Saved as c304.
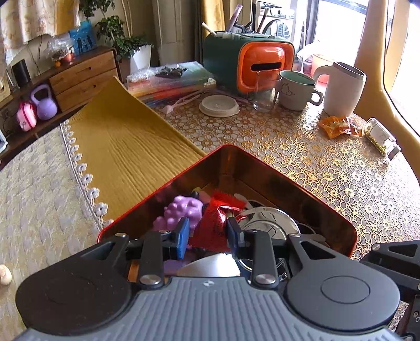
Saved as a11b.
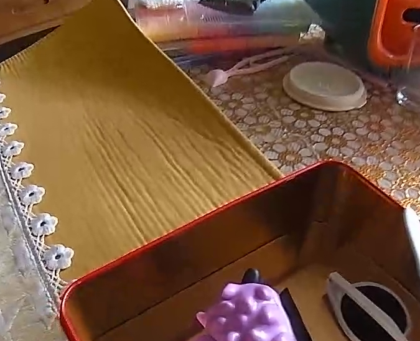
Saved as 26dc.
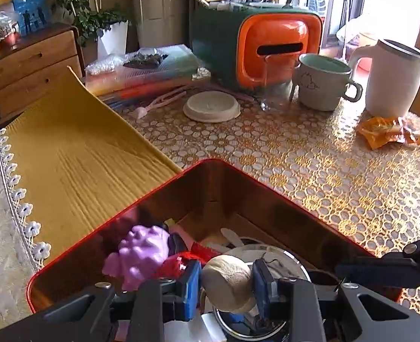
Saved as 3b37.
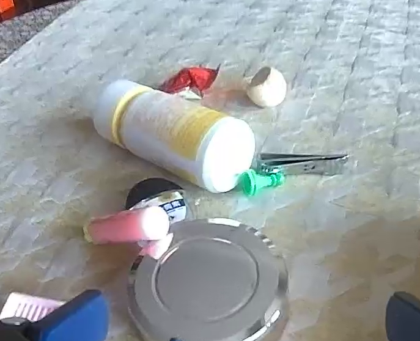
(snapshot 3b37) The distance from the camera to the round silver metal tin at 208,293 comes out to 19.8 centimeters.
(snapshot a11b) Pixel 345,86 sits 44.8 centimeters from the camera.
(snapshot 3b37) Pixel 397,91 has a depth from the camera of 33.8 centimeters.
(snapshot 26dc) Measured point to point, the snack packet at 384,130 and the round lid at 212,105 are 25.7 centimeters apart.
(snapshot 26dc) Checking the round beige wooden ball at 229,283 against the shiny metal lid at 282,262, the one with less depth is the round beige wooden ball.
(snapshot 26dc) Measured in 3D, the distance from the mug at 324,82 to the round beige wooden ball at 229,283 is 35.3 centimeters.
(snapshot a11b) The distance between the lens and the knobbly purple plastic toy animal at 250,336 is 19.2 centimeters.
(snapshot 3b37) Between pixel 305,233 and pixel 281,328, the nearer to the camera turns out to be pixel 281,328.
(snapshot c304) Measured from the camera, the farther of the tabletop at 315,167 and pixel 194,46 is pixel 194,46.
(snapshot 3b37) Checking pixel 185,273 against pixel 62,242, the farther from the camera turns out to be pixel 62,242.
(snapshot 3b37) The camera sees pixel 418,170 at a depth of 27.0 centimeters.
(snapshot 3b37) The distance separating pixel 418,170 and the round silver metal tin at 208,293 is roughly 16.2 centimeters.
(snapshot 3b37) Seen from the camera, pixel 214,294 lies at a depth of 19.8 centimeters.
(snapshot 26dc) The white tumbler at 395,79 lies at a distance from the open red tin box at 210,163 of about 33.7 centimeters.
